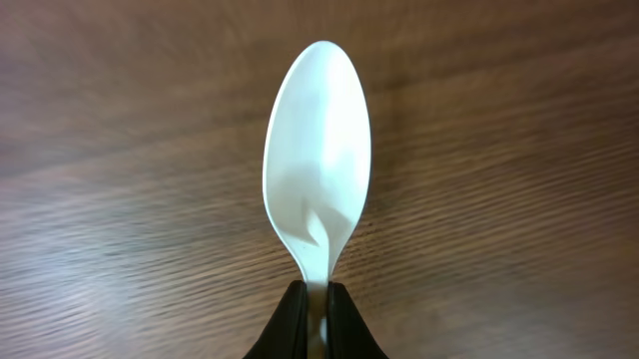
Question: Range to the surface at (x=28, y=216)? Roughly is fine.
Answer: roughly 5 inches

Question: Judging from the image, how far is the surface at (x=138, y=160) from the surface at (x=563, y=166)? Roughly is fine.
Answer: roughly 6 inches

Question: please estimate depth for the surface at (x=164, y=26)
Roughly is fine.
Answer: roughly 5 inches

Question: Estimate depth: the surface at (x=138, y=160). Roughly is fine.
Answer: roughly 5 inches

